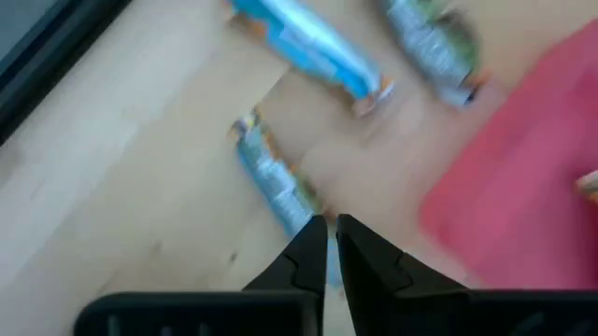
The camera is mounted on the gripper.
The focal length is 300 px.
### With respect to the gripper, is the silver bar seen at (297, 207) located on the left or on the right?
left

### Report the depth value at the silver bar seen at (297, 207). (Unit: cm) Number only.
18.4

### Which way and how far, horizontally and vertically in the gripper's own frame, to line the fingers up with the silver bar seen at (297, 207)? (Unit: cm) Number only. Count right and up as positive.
[-1.3, -2.9]

